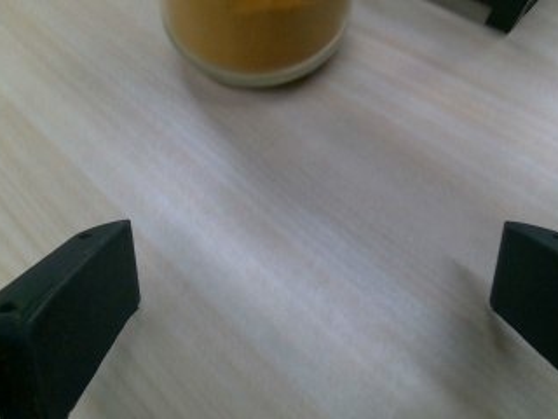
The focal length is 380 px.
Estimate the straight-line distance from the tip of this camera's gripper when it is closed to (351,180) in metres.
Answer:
0.024

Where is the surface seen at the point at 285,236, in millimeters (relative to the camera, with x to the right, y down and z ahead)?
(1, 6, 88)

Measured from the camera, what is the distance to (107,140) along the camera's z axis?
0.334ft

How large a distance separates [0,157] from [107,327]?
6.8 cm

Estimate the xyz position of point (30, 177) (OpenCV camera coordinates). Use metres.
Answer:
(-0.064, -0.008, 0.097)

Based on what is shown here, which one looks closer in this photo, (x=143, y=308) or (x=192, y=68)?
(x=143, y=308)

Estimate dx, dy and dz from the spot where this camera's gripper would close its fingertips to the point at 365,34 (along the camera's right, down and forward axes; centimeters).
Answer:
(1.8, -6.2, 0.8)

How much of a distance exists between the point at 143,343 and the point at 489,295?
0.074 metres

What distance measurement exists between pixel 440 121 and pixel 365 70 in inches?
1.06

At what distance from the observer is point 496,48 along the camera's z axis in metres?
0.117

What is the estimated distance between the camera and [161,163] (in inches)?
3.87

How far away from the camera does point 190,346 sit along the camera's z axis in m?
0.077

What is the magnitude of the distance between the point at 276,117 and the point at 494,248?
6.3 cm

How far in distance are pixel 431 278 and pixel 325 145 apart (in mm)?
42

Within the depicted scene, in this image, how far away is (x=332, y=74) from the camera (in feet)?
0.368

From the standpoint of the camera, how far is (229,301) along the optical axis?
0.082 meters

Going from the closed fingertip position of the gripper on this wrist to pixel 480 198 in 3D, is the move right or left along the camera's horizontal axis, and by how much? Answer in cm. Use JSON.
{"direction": "right", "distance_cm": 4.0}

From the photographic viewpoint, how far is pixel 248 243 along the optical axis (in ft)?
0.288

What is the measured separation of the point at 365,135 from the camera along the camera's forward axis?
0.102m

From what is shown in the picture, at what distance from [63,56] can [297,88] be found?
0.074 m

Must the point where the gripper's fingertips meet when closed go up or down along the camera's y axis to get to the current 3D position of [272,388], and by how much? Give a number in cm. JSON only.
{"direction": "down", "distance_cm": 2.8}

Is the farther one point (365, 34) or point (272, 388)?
point (365, 34)

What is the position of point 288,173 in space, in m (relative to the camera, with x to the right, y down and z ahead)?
(0.002, -0.009, 0.096)

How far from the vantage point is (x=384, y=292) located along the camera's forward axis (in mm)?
82
